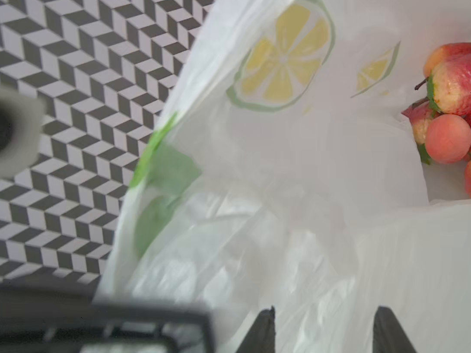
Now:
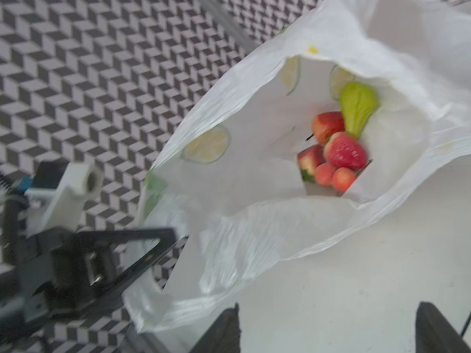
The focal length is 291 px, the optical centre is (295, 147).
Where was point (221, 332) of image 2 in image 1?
on the gripper
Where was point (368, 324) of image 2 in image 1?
out of view
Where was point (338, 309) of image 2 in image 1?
out of view
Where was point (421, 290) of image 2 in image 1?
out of view
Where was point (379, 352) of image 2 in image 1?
out of view
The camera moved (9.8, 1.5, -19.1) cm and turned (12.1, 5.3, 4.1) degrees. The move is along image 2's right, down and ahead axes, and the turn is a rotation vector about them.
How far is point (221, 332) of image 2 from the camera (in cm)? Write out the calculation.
Same point in image 1: it moves with the camera, so can't triangulate
Depth: about 7.6 cm
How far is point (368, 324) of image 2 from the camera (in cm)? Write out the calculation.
Same point in image 1: out of view, so can't triangulate
Depth: about 32.2 cm
